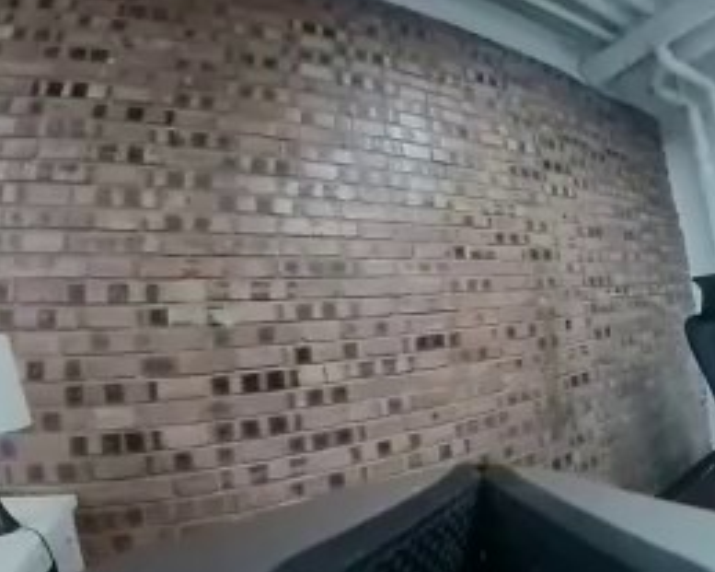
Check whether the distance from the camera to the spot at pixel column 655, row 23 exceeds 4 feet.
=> Yep.
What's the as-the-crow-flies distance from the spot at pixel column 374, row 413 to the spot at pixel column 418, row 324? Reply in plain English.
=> The 3D distance between the spot at pixel column 374, row 413 and the spot at pixel column 418, row 324 comes to 1.0 feet.
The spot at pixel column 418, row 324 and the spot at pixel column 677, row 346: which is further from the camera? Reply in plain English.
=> Of the pair the spot at pixel column 418, row 324 and the spot at pixel column 677, row 346, the one farther out is the spot at pixel column 677, row 346.
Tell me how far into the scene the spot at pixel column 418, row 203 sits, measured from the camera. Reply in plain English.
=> From the lens, the spot at pixel column 418, row 203 is about 4.6 feet away.
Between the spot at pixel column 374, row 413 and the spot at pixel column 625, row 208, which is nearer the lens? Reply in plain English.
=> Of the spot at pixel column 625, row 208 and the spot at pixel column 374, row 413, the one in front from the camera's view is the spot at pixel column 374, row 413.
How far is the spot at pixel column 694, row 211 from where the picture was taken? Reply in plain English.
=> The distance from the camera to the spot at pixel column 694, row 211 comes out to 6.7 feet.
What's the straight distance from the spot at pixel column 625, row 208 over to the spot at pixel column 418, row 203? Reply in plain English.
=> The spot at pixel column 625, row 208 and the spot at pixel column 418, row 203 are 4.3 feet apart.
